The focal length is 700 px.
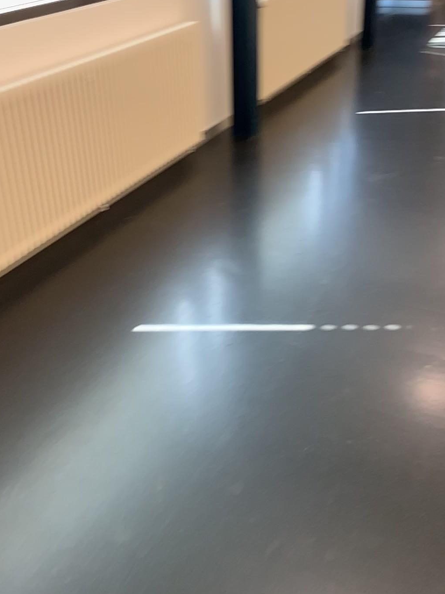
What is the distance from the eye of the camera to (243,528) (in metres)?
1.93

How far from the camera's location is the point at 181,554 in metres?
1.86

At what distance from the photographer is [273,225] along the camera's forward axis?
3570 millimetres

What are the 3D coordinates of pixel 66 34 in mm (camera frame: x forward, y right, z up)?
(3300, -759, 1275)

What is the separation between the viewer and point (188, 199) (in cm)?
389

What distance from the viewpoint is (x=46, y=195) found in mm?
3244

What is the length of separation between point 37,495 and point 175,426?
1.56 ft

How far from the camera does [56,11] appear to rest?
322 cm

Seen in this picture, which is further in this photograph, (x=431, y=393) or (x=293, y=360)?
(x=293, y=360)

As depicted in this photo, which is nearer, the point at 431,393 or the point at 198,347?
the point at 431,393

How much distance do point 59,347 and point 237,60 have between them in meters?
2.78

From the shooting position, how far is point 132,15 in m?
3.78

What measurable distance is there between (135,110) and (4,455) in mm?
2238

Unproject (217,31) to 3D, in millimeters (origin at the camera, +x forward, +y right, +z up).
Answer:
(4537, -28, 1762)

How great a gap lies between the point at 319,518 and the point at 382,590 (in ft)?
0.82

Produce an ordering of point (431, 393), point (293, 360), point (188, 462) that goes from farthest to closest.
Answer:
point (293, 360), point (431, 393), point (188, 462)

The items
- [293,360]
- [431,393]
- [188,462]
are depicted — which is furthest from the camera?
[293,360]

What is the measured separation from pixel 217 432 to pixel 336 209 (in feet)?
6.02

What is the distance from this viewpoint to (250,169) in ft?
14.1

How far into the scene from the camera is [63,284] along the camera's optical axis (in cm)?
311

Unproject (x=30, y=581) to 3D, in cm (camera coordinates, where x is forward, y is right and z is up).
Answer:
(179, -48, -71)

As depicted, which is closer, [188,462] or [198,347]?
[188,462]

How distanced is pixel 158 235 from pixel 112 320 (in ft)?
2.60
